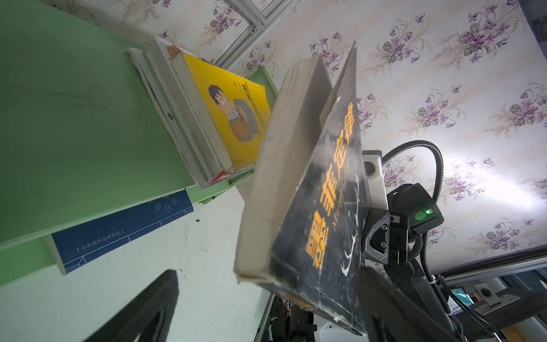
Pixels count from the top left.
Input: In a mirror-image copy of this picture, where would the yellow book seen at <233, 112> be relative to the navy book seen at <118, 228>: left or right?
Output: left
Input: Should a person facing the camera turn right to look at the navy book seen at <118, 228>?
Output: yes
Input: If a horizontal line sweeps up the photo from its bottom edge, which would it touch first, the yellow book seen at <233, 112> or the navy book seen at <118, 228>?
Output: the navy book
